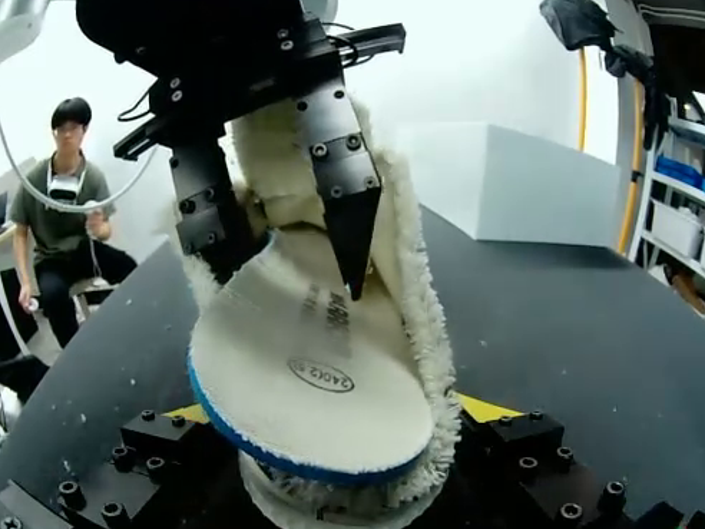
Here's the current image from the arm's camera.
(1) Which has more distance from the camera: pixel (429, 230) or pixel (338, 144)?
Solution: pixel (429, 230)
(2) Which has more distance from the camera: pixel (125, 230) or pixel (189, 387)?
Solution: pixel (125, 230)
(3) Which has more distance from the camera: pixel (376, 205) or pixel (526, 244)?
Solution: pixel (526, 244)
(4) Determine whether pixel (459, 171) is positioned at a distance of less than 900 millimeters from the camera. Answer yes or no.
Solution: yes
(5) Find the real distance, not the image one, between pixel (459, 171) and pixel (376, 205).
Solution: 314 millimeters
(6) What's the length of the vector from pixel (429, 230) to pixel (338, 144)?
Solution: 285 millimeters
